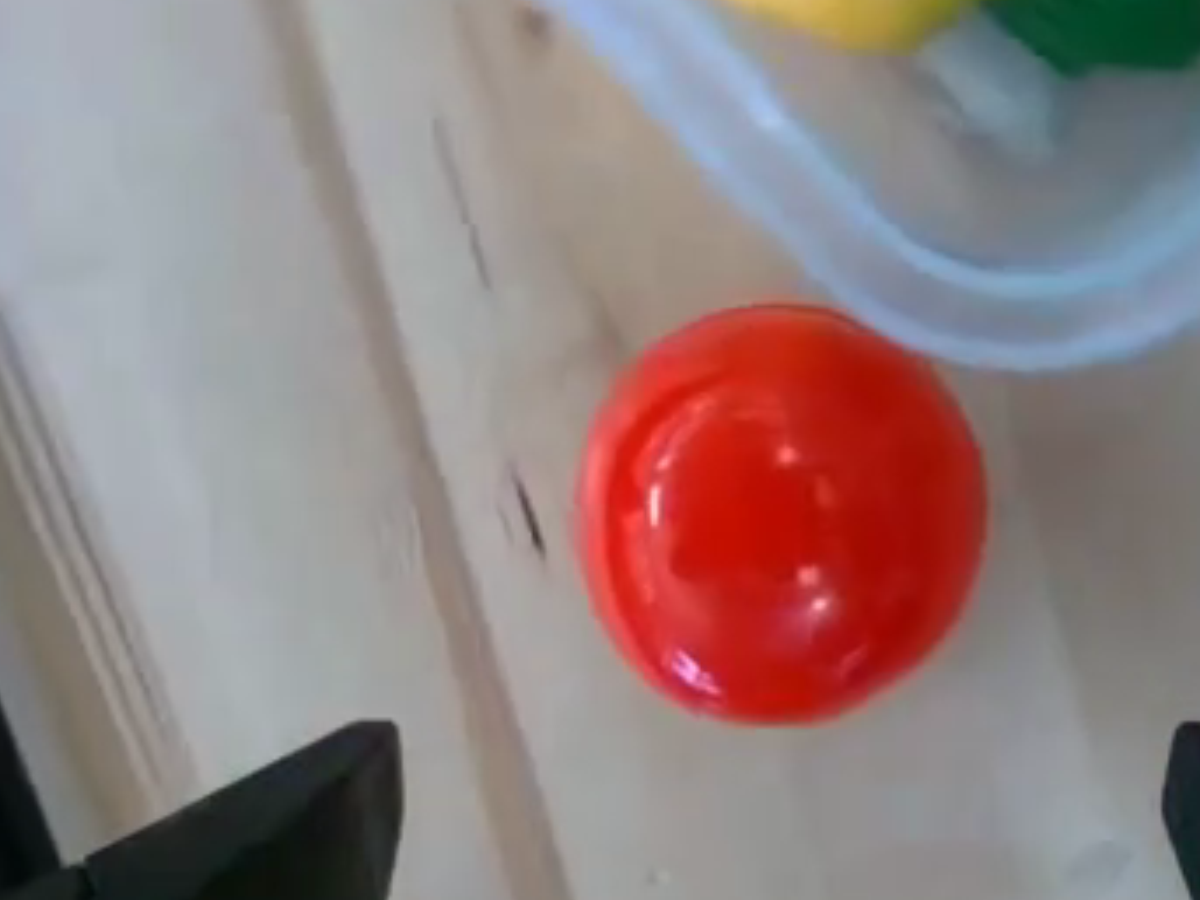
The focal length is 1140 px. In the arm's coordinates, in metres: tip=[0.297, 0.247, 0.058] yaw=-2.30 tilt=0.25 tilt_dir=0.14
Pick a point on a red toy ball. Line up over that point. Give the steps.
Red toy ball: pixel (781, 516)
Spot straight below the gripper: (842, 689)
Offset right in the image: about -0.008 m
Offset up in the image: about 0.022 m
Image right, in the arm's axes = (cos(yaw), sin(yaw)) = (cos(-2.30), sin(-2.30)) = (-0.666, -0.746)
Image up, in the arm's axes = (-sin(yaw), cos(yaw)) = (0.746, -0.666)
Move = offset right * image right + offset up * image up = -0.008 * (-0.666, -0.746) + 0.022 * (0.746, -0.666) = (0.022, -0.009) m
Goal = tip + move = (0.297, 0.247) + (0.022, -0.009) = (0.319, 0.238) m
Distance to move = sqrt(0.022^2 + (-0.009)^2) = 0.024 m
Lined up to begin with (within 0.02 m)? 0.024 >= 0.02, so no
